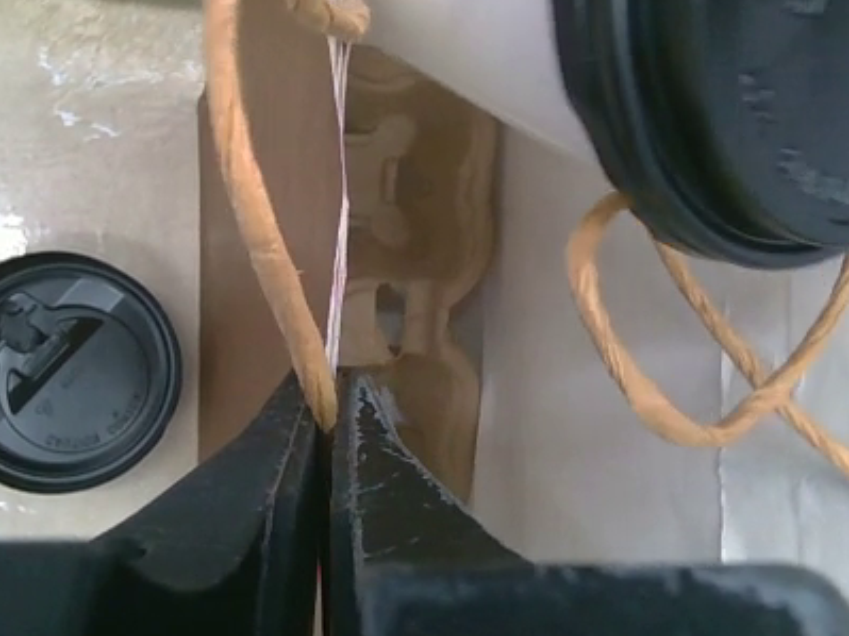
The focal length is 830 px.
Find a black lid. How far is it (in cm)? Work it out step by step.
Pixel: (54, 354)
Edge pixels: (53, 254), (53, 492)
Apparent size = 492 - 254 = 238 px
Physical size ~ 9.4 cm
Depth = focal length * physical size / apparent size = 830 * 9.4 / 238 = 32.8 cm
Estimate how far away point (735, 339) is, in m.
0.189
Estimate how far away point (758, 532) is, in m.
0.188
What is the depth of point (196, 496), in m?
0.088
